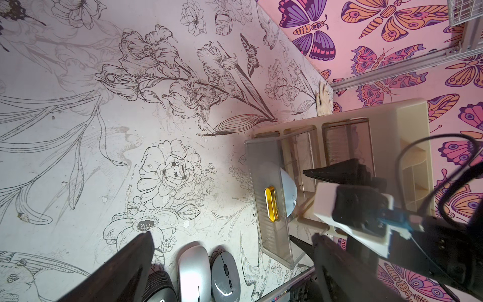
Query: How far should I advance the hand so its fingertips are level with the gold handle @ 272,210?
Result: 4.9 inches
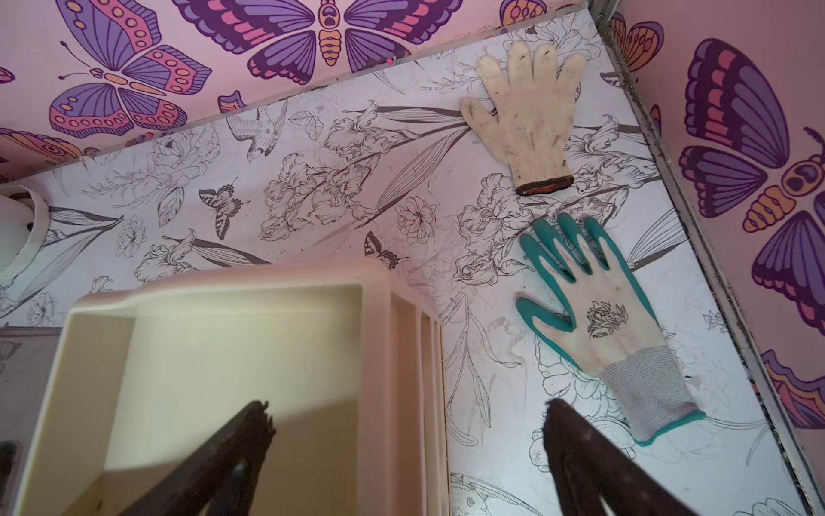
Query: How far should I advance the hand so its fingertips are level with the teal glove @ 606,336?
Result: 6.8 inches
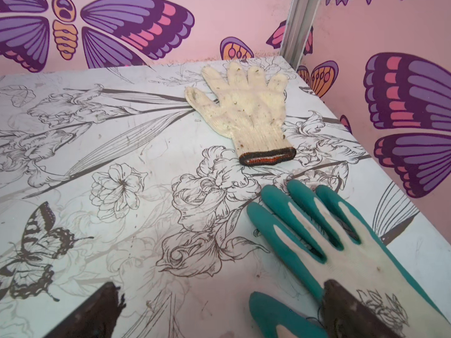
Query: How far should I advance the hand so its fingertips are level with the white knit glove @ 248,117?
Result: 8.7 inches
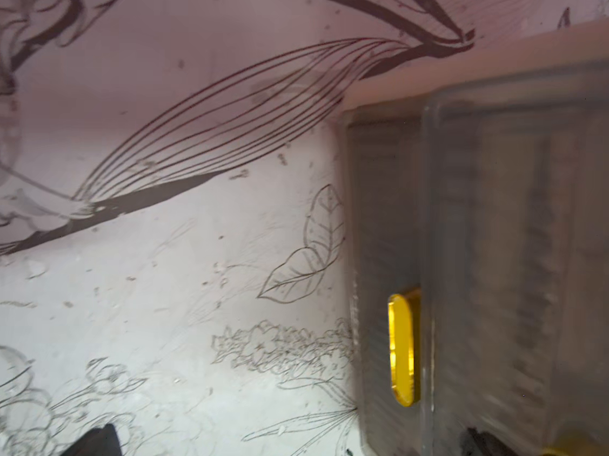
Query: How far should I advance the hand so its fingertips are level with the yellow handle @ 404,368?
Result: 2.0 inches
